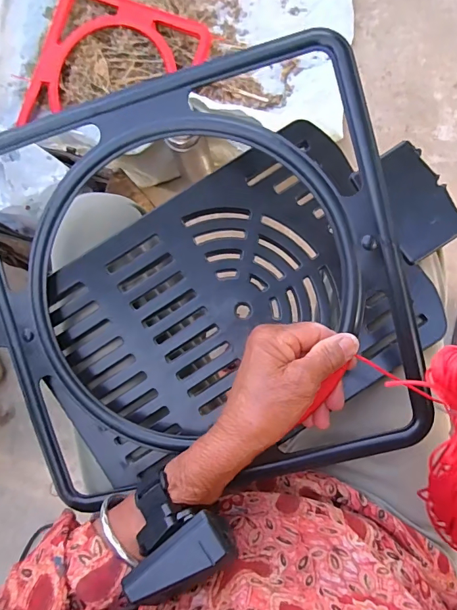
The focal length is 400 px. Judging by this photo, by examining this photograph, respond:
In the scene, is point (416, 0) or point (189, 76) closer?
point (189, 76)

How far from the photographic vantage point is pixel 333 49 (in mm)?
304

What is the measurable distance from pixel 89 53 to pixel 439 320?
89.9 centimetres

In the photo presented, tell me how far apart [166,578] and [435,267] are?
13.40 inches

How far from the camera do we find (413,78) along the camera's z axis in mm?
875

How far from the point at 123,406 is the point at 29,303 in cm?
11.8

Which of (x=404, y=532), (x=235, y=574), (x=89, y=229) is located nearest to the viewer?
(x=235, y=574)

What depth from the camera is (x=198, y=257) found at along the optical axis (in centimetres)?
36.7

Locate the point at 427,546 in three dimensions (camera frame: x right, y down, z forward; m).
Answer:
(0.171, 0.207, 0.321)

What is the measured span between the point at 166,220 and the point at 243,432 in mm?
197

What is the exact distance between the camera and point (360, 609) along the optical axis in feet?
0.779

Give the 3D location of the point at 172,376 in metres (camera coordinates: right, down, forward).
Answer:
(-0.050, 0.065, 0.359)

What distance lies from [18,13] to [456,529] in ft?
4.050

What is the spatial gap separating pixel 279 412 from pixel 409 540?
18.2cm

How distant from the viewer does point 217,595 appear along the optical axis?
24.6 centimetres

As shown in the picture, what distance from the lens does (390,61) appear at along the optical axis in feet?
2.891

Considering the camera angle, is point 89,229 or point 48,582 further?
point 89,229

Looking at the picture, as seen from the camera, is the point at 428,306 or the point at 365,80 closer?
the point at 428,306

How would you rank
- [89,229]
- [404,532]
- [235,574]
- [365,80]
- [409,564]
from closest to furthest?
[235,574] < [409,564] < [404,532] < [89,229] < [365,80]

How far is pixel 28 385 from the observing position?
0.346m

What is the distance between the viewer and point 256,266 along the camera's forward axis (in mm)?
367

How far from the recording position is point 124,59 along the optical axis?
2.943 feet

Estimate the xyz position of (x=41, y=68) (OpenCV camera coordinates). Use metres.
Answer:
(-0.394, -0.495, 0.908)
